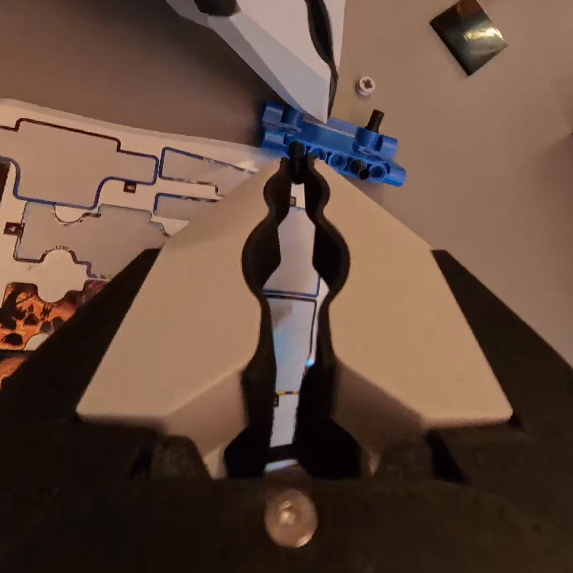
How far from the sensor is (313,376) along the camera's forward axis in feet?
0.539

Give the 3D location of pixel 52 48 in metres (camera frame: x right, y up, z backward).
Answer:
(-0.079, 0.082, -0.141)

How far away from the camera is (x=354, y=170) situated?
0.161 meters

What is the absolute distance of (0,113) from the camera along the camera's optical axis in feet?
0.439

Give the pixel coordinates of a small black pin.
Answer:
(297,150)

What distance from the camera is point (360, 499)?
0.184 feet

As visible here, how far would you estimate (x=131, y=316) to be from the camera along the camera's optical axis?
82 millimetres

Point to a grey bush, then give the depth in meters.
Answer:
(365, 85), 0.180 meters

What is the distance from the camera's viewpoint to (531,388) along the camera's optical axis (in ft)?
0.231

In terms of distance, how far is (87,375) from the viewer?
0.239ft

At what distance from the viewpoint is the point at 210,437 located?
0.246 feet

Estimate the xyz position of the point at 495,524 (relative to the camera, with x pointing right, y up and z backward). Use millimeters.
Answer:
(23, -25, -54)
